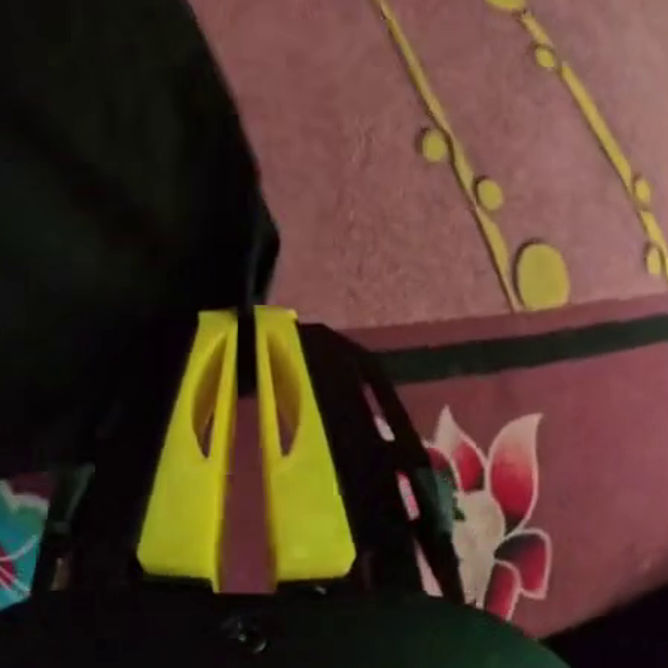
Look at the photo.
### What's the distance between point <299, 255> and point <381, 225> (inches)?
1.7 in

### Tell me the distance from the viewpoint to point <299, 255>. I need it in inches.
7.7 in

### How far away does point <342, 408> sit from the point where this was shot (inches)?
3.5 in

